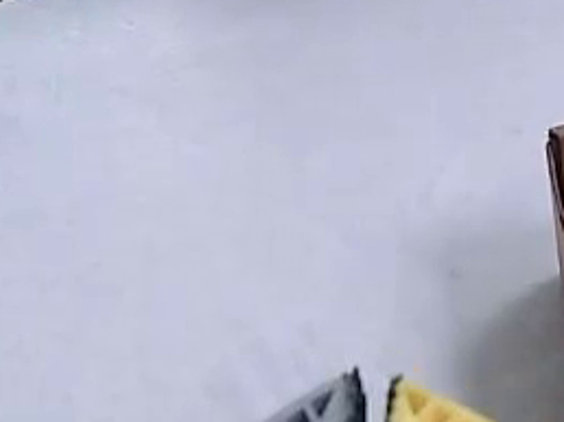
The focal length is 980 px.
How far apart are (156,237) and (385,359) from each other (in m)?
0.10

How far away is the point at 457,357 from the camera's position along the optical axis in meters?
0.26

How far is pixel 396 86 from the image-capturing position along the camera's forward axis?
35.2 centimetres

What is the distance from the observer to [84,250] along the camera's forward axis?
0.33 m

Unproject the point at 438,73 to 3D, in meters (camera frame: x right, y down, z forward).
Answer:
(0.056, -0.050, 0.352)

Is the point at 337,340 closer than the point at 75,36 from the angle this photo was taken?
Yes

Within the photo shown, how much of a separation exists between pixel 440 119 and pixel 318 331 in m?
0.10

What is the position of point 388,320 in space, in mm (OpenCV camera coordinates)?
(29, 30, 273)

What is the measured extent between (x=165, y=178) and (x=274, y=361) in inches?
3.75

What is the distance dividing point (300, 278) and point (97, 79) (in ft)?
0.49

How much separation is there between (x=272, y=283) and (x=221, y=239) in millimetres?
28

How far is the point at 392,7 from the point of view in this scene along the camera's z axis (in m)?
0.39

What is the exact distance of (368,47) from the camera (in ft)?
1.23

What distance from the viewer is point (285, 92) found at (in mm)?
365

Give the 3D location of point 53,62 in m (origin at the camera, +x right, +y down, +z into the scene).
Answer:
(-0.090, -0.060, 0.416)

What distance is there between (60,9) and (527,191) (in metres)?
0.24

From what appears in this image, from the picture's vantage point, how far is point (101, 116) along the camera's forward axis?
37.9 centimetres

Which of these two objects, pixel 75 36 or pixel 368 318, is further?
pixel 75 36

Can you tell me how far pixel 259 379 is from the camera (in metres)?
0.27

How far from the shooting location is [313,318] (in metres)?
0.28
